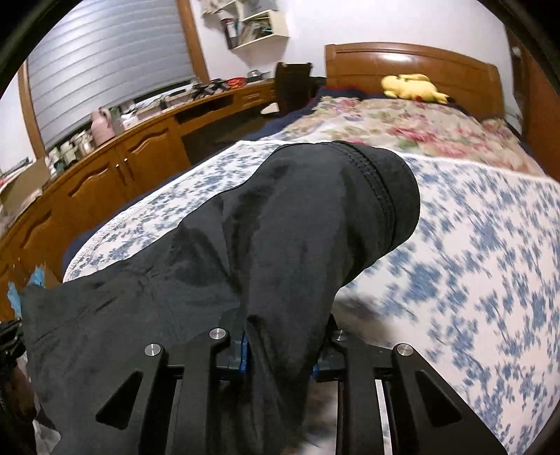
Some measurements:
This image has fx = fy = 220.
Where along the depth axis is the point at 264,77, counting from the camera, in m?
Estimated at 1.654 m.
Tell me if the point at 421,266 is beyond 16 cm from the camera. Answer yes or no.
yes
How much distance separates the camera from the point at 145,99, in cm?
Depth: 111.1 cm.
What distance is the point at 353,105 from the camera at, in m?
Estimated at 1.064 m.
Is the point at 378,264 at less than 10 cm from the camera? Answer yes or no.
no
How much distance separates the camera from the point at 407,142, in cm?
It's about 56.4 cm away.
